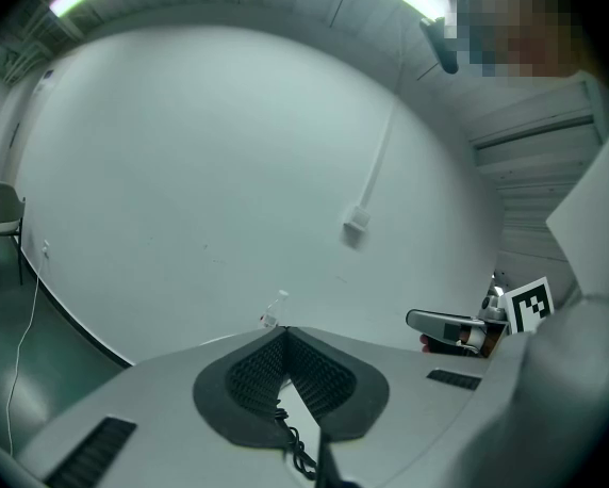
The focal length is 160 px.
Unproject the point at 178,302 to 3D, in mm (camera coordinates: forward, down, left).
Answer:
(544, 249, 534)

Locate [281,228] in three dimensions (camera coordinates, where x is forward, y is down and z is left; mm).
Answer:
(625, -61, 90)

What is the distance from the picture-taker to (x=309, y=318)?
69.0 cm

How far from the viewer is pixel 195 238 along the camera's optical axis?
0.546 metres

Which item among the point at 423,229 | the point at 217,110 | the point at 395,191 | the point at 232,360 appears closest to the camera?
the point at 232,360

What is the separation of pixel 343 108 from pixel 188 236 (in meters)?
0.908

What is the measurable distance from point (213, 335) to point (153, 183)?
705mm

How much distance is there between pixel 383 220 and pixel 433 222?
0.408 meters

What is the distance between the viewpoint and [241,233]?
0.590 metres

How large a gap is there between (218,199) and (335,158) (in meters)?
0.519

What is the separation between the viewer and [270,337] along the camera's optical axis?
89mm

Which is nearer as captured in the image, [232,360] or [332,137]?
[232,360]

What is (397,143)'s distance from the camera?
0.728 m

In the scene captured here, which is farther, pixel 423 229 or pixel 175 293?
pixel 423 229

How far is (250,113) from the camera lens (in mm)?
548

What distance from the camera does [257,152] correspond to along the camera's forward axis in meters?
0.574

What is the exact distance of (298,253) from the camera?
2.136ft

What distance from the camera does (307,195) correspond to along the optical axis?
63.8 cm

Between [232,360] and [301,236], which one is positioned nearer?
[232,360]

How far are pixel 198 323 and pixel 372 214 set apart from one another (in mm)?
924

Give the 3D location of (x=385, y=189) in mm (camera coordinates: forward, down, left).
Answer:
(727, -267, -399)

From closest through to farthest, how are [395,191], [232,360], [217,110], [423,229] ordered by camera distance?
[232,360] → [217,110] → [395,191] → [423,229]

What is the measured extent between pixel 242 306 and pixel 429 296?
1.110 metres
